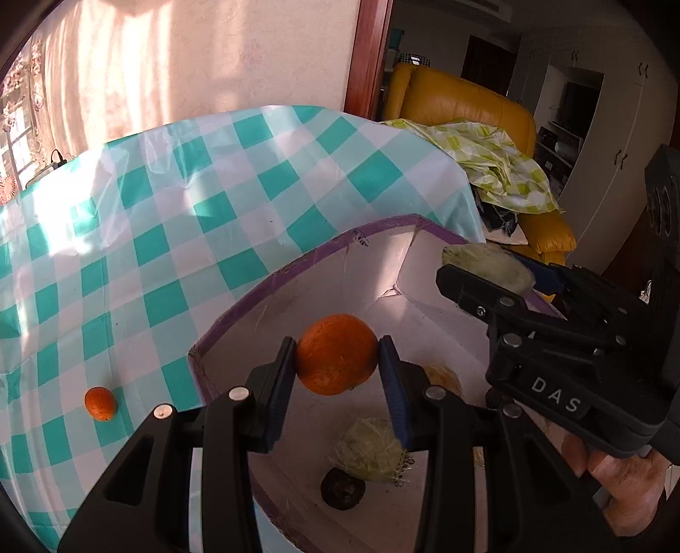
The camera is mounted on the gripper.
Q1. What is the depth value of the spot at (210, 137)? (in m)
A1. Approximately 0.347 meters.

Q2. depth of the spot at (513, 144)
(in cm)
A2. 90.5 centimeters, roughly.

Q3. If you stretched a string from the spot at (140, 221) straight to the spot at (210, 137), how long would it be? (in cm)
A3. It's about 17.7 centimeters.

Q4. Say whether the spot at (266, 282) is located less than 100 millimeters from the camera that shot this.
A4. No

